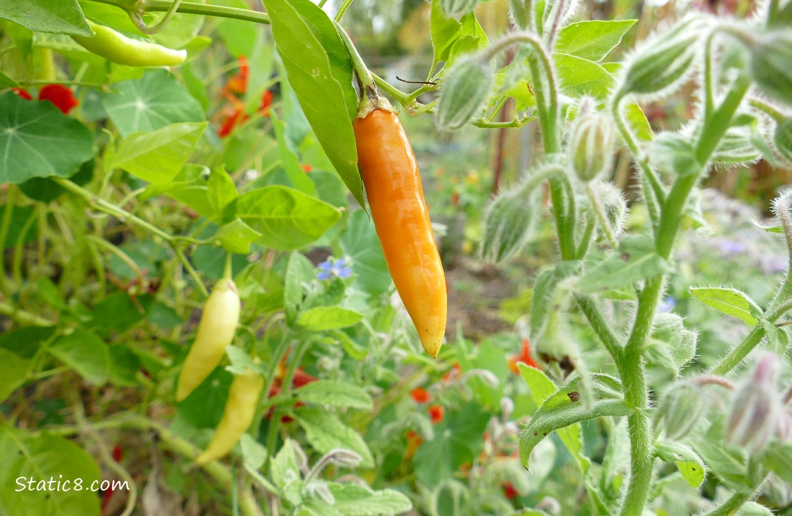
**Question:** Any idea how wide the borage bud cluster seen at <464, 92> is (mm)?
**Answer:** 11

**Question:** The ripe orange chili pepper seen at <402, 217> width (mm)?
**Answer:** 17

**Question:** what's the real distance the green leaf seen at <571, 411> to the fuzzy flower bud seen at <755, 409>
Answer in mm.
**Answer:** 54

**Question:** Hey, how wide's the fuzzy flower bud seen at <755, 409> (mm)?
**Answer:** 10

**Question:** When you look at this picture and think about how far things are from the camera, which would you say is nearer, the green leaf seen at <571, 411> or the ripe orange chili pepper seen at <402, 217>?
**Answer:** green leaf

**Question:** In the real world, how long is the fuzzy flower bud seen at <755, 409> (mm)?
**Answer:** 19

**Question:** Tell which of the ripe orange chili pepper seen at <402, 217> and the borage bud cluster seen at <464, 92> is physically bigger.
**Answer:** ripe orange chili pepper

